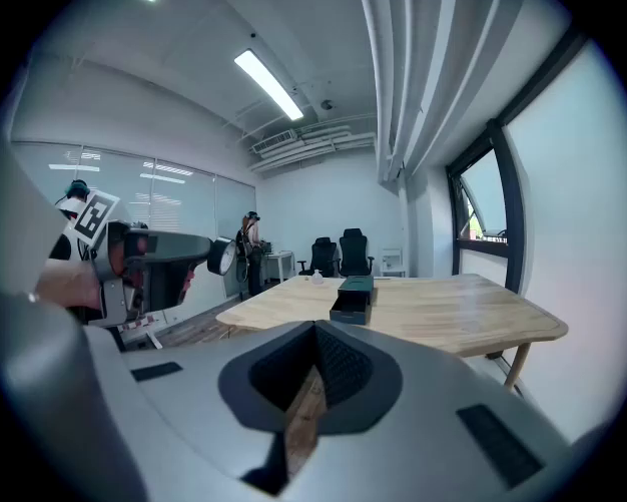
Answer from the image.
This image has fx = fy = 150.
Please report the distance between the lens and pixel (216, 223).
~8.5 ft

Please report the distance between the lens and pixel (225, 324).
~1.8 ft

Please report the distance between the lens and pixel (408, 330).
~1.4 ft

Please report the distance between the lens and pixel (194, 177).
~6.8 ft

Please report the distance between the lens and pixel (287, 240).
~11.4 ft

